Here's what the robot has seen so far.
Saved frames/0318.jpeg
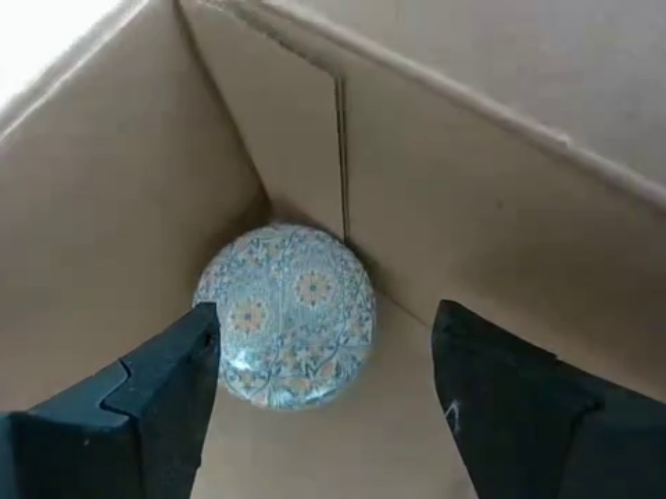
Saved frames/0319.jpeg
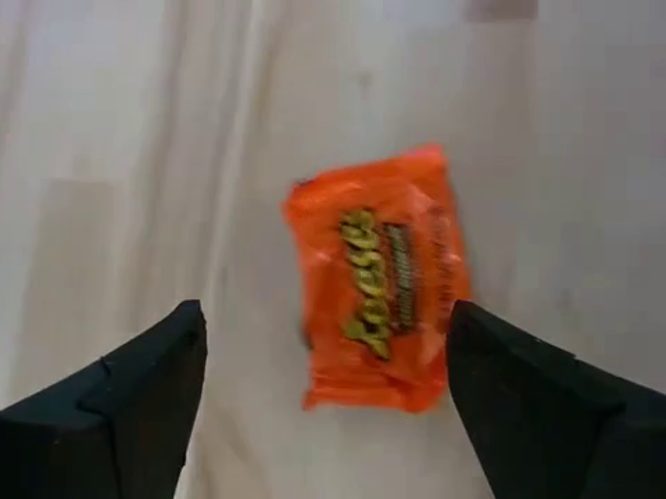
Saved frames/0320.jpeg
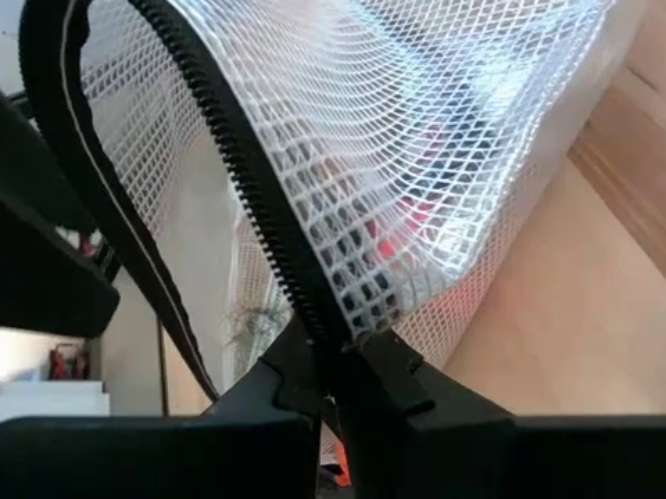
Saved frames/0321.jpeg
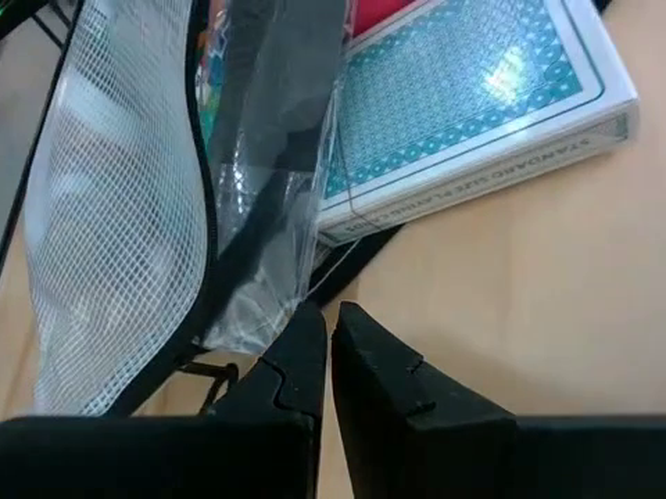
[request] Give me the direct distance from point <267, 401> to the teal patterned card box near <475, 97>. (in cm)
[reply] 11.0 cm
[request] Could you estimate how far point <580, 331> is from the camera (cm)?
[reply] 12.1 cm
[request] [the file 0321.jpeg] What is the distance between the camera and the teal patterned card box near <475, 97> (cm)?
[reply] 13.5 cm
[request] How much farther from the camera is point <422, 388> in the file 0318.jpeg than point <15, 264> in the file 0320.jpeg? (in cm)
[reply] 9.9 cm
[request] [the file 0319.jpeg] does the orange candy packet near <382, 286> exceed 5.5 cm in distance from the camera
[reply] yes
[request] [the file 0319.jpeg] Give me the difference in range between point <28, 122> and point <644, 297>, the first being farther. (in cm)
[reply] 6.6 cm
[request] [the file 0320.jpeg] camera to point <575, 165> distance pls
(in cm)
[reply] 16.2 cm
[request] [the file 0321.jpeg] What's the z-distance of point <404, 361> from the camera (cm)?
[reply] 7.6 cm
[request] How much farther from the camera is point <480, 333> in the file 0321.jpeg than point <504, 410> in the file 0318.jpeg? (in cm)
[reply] 5.7 cm
